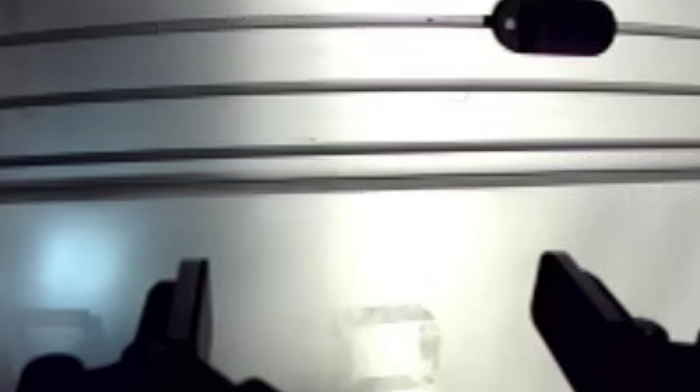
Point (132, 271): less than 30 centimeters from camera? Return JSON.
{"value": false}
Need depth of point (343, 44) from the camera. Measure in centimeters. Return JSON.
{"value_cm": 48.7}
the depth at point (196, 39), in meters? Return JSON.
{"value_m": 0.472}
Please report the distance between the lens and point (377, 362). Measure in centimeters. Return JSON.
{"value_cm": 60.0}
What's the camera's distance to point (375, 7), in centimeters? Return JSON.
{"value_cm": 47.8}
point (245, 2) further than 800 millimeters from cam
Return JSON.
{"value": false}
